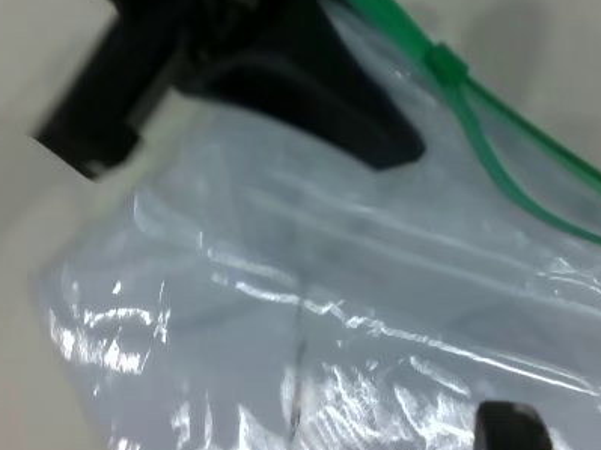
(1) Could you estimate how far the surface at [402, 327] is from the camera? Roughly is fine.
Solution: 14 in
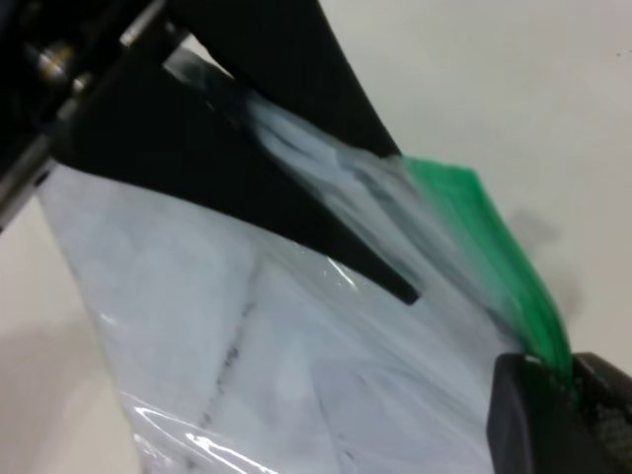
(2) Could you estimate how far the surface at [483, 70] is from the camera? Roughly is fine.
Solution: 14 in
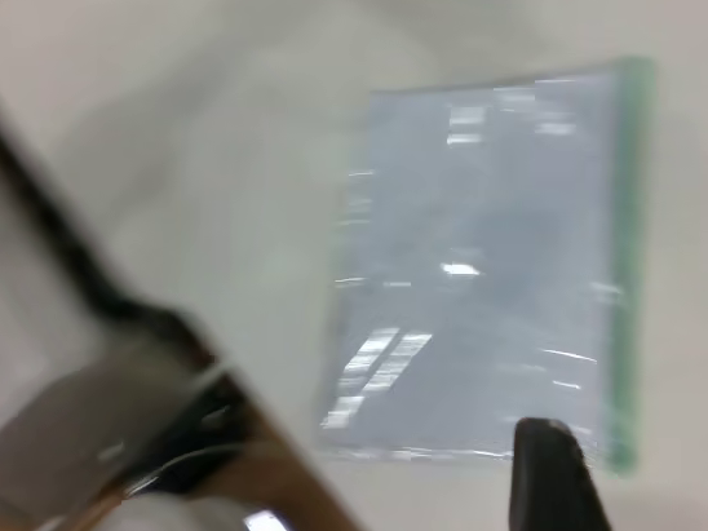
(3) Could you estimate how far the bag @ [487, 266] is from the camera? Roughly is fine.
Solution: 25 in
